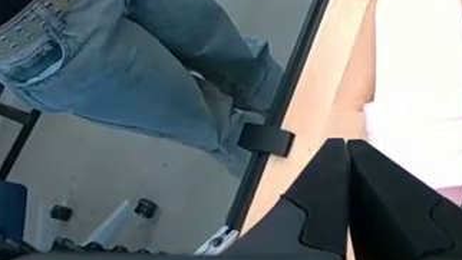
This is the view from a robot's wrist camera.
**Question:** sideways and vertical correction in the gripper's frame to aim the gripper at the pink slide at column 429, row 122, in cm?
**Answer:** right: 8.6, then down: 9.6

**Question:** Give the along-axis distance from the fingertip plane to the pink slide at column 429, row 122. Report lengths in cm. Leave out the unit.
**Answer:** 21.4

